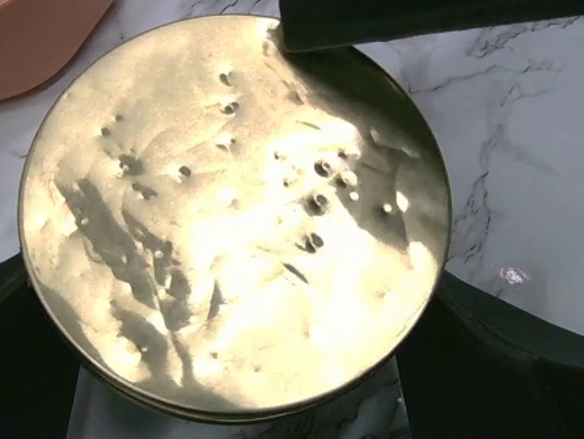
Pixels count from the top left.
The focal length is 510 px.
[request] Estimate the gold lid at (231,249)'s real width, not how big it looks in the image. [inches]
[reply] 3.1 in or so.
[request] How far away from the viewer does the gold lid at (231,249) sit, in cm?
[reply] The camera is 9.2 cm from the gold lid at (231,249).
